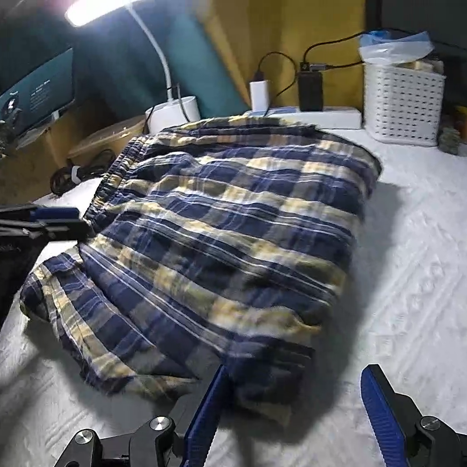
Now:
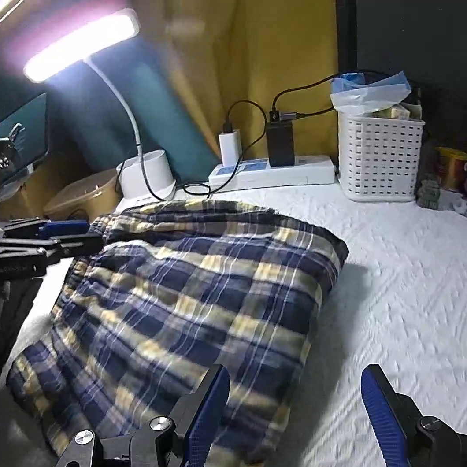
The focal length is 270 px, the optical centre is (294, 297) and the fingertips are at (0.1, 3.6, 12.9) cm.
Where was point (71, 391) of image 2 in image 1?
[98, 285]
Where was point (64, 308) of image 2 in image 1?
[93, 218]
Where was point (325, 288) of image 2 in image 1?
[367, 186]
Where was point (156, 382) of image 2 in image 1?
[204, 253]
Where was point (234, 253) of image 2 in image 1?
[281, 155]
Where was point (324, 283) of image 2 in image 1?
[366, 182]
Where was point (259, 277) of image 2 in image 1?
[307, 171]
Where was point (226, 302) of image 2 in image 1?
[275, 190]
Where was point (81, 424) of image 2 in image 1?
[108, 311]
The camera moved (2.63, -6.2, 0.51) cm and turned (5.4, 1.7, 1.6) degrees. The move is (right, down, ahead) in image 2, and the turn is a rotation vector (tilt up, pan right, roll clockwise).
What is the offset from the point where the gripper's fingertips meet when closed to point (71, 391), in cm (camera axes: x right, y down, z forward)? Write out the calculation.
In image 1: (98, 285)
Lens distortion: too large to triangulate
Depth by eye ~ 14.2 cm
Right of the camera ~ -16.8 cm
Down from the camera ~ 7.0 cm
Offset = (right, down, depth) - fingertips = (-16.8, 7.0, 14.2) - (0.1, 3.6, 12.9) = (-16.9, 3.4, 1.3) cm
Between the fingers? no
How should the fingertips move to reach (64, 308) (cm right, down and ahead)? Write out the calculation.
In image 1: (93, 218)
Lens distortion: too large to triangulate
Depth by eye ~ 18.8 cm
Right of the camera ~ -22.1 cm
Down from the camera ~ 1.0 cm
Offset = (right, down, depth) - fingertips = (-22.1, 1.0, 18.8) - (0.1, 3.6, 12.9) = (-22.2, -2.6, 5.9) cm
Between the fingers? no
